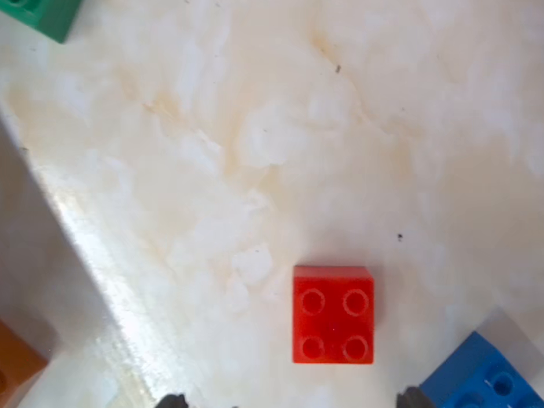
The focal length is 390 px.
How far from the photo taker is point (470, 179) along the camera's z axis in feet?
0.544

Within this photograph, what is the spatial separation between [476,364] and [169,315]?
0.129 metres

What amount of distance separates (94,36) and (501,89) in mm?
179

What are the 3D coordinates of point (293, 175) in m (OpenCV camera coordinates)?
(0.010, -0.012, 0.170)

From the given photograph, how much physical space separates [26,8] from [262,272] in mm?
133

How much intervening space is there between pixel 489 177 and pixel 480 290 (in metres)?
0.046

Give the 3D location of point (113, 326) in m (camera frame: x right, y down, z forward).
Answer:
(-0.069, 0.050, 0.176)

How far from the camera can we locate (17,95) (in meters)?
0.176

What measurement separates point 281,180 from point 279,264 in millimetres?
34

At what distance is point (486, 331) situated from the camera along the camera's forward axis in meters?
0.167

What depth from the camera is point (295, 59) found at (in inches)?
6.64

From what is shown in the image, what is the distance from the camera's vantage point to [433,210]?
0.167 meters

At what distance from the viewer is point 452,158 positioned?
166mm

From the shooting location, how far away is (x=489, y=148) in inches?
6.50

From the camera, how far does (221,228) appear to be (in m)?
0.172

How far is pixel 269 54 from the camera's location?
169mm

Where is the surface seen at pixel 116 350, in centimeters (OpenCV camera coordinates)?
(-6.8, 6.0, 17.6)

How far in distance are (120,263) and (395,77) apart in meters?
0.142
